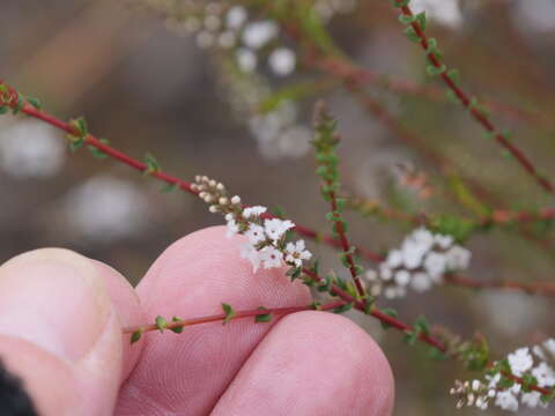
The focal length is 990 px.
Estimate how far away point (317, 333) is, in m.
0.113
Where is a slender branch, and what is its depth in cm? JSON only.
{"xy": [415, 87], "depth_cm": 14.1}
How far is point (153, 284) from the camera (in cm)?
12.2
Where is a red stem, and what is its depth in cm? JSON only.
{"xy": [236, 317], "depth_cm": 10.0}
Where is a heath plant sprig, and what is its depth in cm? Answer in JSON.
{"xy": [333, 185], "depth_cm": 9.4}
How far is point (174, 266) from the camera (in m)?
0.121
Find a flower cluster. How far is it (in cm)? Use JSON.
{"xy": [253, 228], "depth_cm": 9.6}
